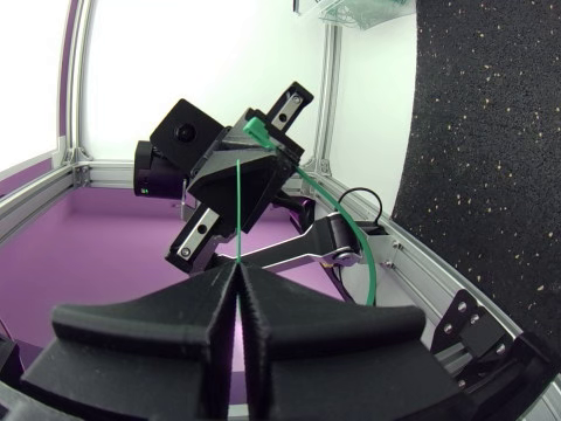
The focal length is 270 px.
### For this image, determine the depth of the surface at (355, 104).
~62.6 centimetres

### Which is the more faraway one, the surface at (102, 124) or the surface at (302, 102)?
the surface at (102, 124)

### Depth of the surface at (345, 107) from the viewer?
~67.8 centimetres

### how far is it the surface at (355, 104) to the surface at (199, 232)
~58.9 centimetres

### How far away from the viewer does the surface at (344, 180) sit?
~70.2 centimetres

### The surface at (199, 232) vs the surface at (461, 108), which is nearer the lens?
the surface at (199, 232)

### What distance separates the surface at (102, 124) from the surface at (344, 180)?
~70.8 centimetres

